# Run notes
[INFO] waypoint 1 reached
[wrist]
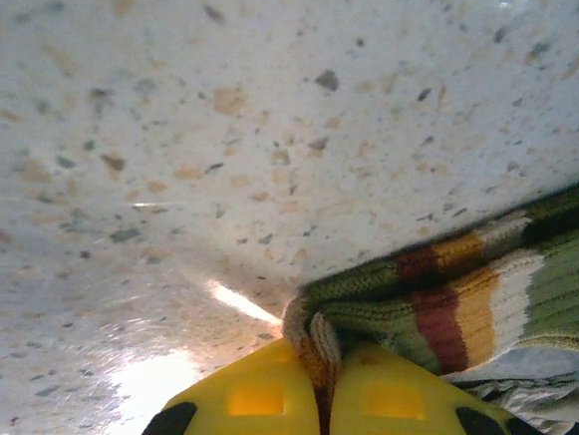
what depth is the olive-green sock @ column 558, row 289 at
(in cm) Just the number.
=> 9.5
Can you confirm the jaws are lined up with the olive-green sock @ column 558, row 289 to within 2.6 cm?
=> no
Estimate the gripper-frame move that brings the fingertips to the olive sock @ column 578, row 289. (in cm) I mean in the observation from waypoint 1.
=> 6.3 to the right, then 1.3 up, then 1.1 forward
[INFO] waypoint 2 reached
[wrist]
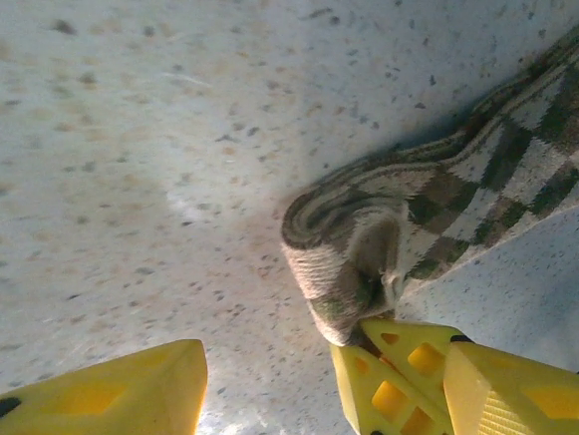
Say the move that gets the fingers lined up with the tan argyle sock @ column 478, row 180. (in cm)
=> 5.2 to the right, then 2.5 up
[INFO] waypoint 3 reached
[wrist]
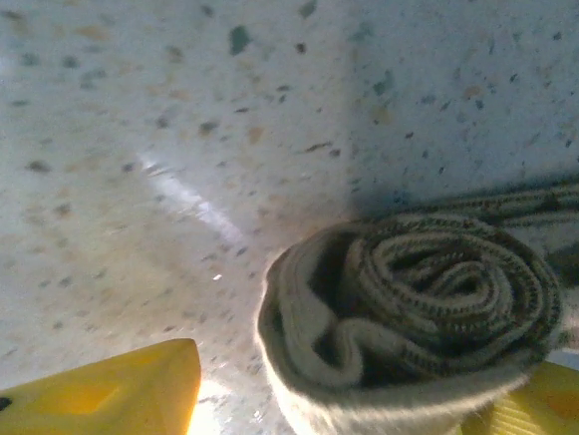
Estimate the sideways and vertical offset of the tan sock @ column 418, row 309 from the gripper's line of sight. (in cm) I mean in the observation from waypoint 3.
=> 1.7 to the right, then 2.5 up
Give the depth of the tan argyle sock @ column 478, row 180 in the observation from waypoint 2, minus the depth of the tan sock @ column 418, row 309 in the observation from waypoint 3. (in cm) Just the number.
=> 5.9
